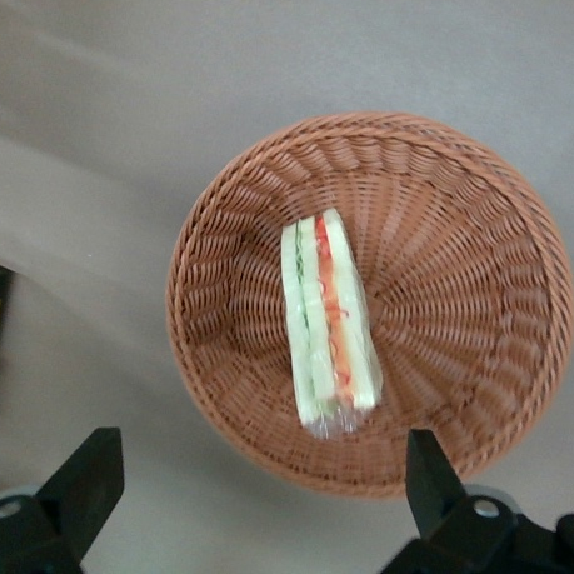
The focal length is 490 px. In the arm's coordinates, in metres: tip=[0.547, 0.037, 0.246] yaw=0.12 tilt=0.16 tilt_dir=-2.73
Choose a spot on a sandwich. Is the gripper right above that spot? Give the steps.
Sandwich: at (329, 322)
Spot straight below the gripper: (320, 311)
Error right in the picture ≈ 0.006 m
Error up in the picture ≈ -0.006 m
Picture right, in the arm's axes = (cos(yaw), sin(yaw)) = (cos(0.12), sin(0.12)) = (0.993, 0.120)
Picture up, in the arm's axes = (-sin(yaw), cos(yaw)) = (-0.120, 0.993)
Move = error right · picture right + error up · picture up = 0.006 · (0.993, 0.120) + (-0.006) · (-0.120, 0.993) = (0.007, -0.005) m
Goal = tip + move = (0.547, 0.037) + (0.007, -0.005) = (0.554, 0.032) m
Length of the move = √(0.007² + (-0.005)²) = 0.009 m
Lined up (within 0.02 m)? 0.009 < 0.02, so yes
